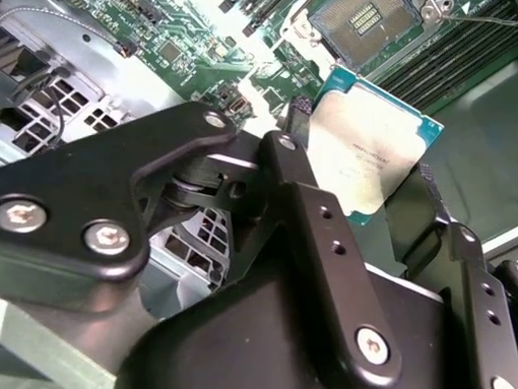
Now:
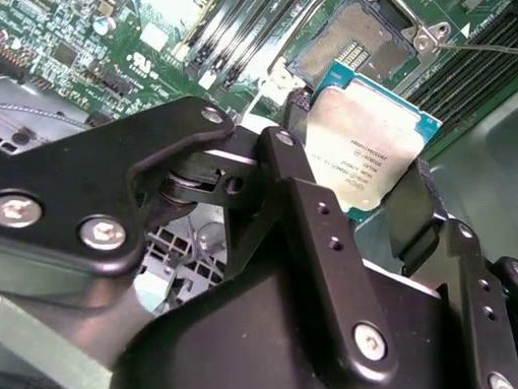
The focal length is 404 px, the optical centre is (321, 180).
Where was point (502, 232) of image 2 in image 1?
[478, 175]
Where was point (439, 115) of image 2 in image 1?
[433, 81]
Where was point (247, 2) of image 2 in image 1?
out of view
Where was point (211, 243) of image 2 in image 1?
hidden
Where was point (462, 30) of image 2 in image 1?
[463, 7]
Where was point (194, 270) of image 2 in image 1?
hidden
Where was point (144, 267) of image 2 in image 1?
hidden
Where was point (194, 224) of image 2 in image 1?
hidden
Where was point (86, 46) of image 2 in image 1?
out of view
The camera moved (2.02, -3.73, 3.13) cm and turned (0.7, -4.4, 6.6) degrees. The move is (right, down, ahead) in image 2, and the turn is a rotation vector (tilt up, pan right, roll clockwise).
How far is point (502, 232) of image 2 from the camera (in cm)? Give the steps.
Match in image 1: (478, 175)
Lens distortion: small
Corrected for the turn = (478, 175) rotated by (-0.7, 4.4, -6.6) degrees = (513, 159)
Disparity in y = 159 - 232 = -73 px
Pixels from centre = 159 - 180 = -21 px
Depth = (focal length * move down - pixels from centre * move ahead) / disparity = (404 * (-3.73) - (-21) * 3.13) / (-73) = (-1506.92 - (-65.73)) / (-73) = -1441.19 / (-73) = 19.7 cm
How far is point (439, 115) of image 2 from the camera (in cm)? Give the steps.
Match in image 1: (433, 81)
Lens distortion: small
Corrected for the turn = (433, 81) rotated by (-0.7, 4.4, -6.6) degrees = (454, 70)
Disparity in y = 70 - 115 = -45 px
Pixels from centre = 70 - 180 = -110 px
Depth = (focal length * move down - pixels from centre * move ahead) / disparity = (404 * (-3.73) - (-110) * 3.13) / (-45) = (-1506.92 - (-344.3)) / (-45) = -1162.62 / (-45) = 25.8 cm
